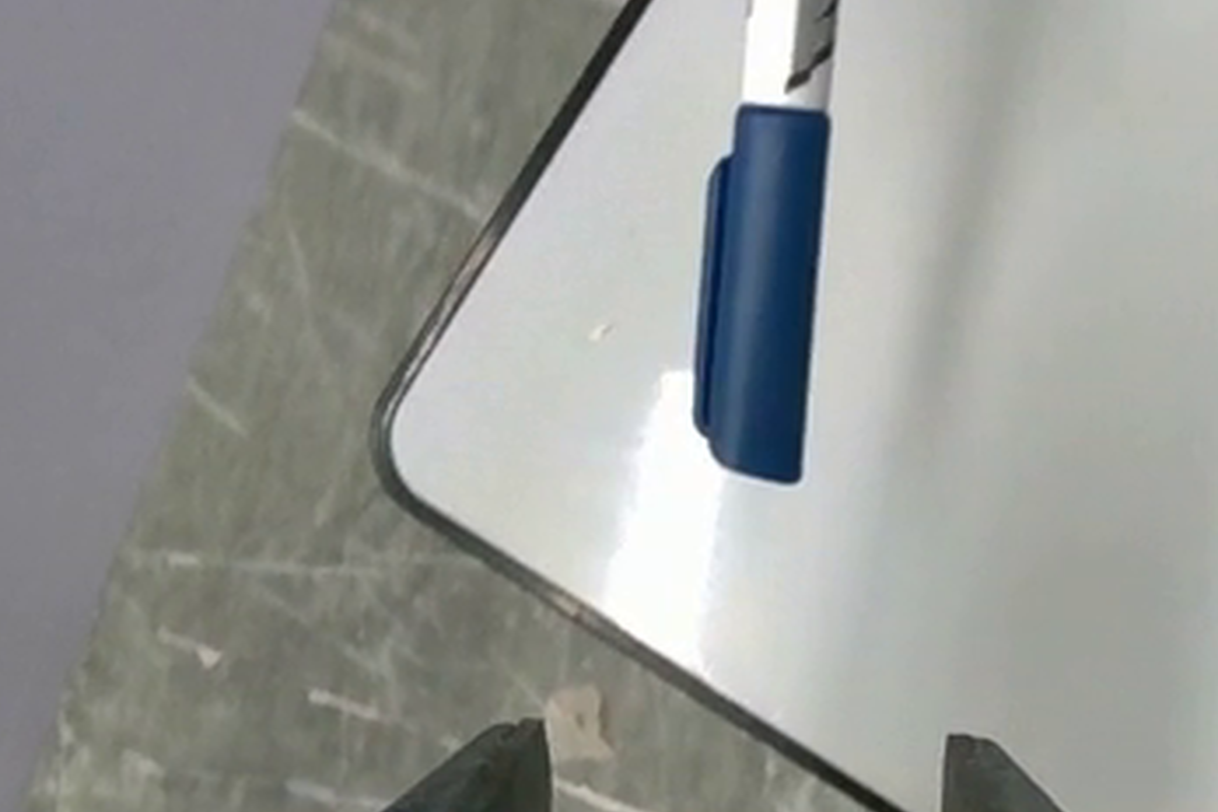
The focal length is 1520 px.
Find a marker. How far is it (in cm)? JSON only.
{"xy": [764, 183], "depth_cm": 16.5}
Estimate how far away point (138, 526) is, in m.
0.753
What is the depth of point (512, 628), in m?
0.625
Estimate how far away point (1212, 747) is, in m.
0.434
